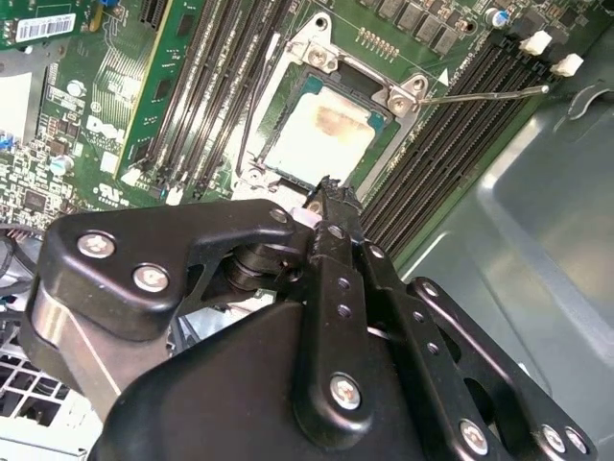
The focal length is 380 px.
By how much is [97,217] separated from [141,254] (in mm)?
13

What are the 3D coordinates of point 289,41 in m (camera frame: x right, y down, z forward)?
(-0.007, -0.087, 0.176)

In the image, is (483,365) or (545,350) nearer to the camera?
(483,365)

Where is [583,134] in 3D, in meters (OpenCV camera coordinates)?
(0.128, -0.043, 0.172)

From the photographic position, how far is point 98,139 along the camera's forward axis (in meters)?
0.202

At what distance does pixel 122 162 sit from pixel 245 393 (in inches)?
5.84

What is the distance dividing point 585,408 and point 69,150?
0.256 metres

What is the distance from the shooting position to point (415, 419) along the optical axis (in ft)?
0.235

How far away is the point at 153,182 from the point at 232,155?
0.144 ft

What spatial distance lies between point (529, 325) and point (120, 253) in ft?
0.513

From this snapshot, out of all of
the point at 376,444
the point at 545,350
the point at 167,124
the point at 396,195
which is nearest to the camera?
the point at 376,444

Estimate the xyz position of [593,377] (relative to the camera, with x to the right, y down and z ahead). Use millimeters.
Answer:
(96, 50, 126)

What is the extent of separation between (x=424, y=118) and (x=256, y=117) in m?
0.087

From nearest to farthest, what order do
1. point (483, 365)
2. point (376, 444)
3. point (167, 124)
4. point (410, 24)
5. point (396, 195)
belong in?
1. point (376, 444)
2. point (483, 365)
3. point (410, 24)
4. point (167, 124)
5. point (396, 195)

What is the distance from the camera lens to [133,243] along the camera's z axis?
0.244ft

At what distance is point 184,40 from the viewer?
0.166 m

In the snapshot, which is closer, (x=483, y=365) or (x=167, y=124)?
(x=483, y=365)

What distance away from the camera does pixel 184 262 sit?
0.255ft

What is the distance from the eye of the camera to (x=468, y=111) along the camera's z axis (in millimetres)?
195

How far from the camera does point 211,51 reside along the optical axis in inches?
6.96

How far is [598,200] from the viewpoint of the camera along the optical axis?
0.152m

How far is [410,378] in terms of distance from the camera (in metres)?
0.078
